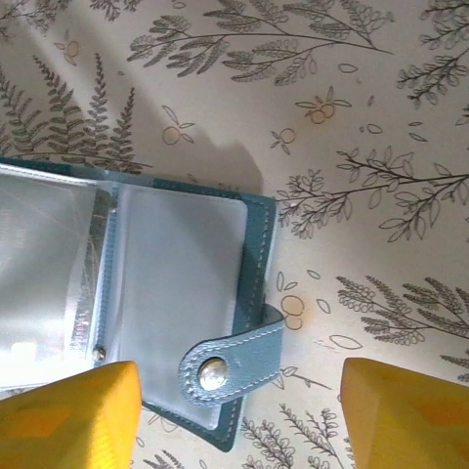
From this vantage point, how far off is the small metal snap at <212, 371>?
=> Roughly 12.1 cm.
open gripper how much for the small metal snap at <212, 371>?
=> Probably around 1.0 cm.
